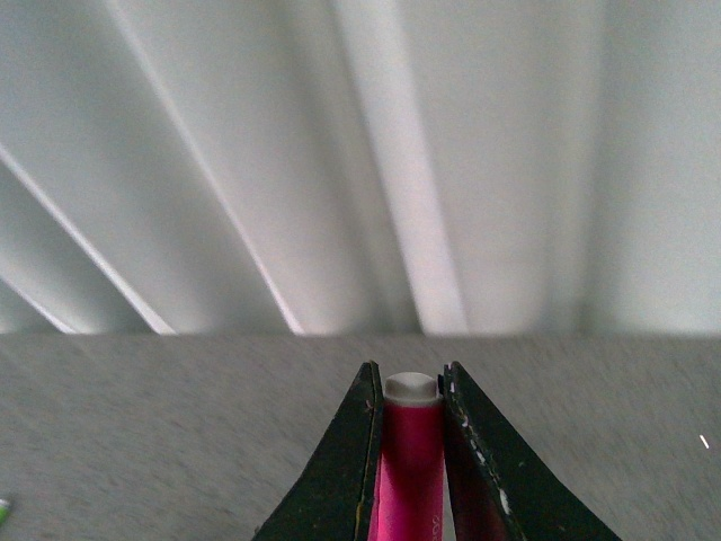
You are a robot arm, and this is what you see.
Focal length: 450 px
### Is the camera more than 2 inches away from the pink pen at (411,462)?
yes

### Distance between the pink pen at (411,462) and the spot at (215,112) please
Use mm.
around 250 millimetres

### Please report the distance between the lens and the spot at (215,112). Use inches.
around 10.8 inches

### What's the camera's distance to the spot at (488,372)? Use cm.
around 34.2 centimetres

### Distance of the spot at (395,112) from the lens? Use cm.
around 24.7 centimetres

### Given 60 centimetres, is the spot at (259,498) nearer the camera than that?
yes

